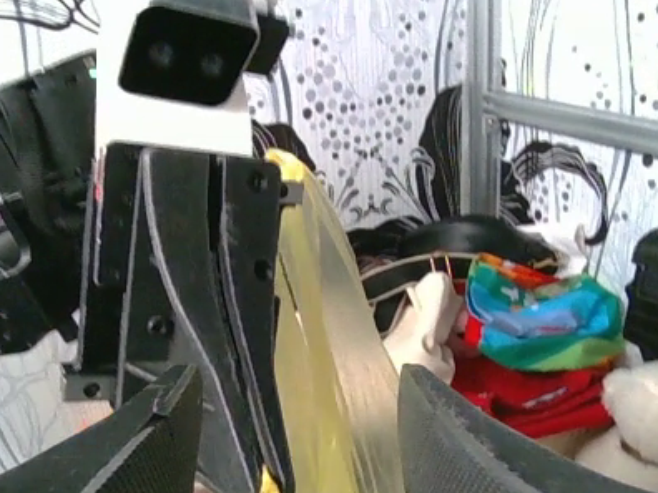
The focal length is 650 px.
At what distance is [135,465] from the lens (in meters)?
0.09

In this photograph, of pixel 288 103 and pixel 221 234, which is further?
pixel 288 103

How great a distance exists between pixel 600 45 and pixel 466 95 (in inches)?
9.34

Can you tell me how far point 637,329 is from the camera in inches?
29.25

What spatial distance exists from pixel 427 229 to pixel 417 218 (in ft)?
0.38

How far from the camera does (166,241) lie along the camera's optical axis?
19.4 cm

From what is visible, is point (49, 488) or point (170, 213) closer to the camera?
point (49, 488)

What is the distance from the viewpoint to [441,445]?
99 mm

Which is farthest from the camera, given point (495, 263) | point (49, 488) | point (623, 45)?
point (495, 263)

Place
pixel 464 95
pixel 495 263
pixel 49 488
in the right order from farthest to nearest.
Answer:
1. pixel 464 95
2. pixel 495 263
3. pixel 49 488

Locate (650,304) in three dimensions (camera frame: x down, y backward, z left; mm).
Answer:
(64, -709, -347)

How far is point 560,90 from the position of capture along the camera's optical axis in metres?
0.87

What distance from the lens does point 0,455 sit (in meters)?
0.86

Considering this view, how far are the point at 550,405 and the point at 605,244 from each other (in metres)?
0.24

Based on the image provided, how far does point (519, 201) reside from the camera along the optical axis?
39.22 inches

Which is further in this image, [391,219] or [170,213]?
[391,219]

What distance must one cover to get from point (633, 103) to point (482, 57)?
25.9 cm

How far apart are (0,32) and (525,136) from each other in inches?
26.99

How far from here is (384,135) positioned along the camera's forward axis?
3.155 feet

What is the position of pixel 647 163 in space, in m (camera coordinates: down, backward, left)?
(-0.095, -0.771, -0.368)

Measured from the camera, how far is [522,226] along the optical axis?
3.285ft

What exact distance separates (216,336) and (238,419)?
0.03 meters

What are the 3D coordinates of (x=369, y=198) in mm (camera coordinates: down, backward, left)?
(-71, -990, -60)
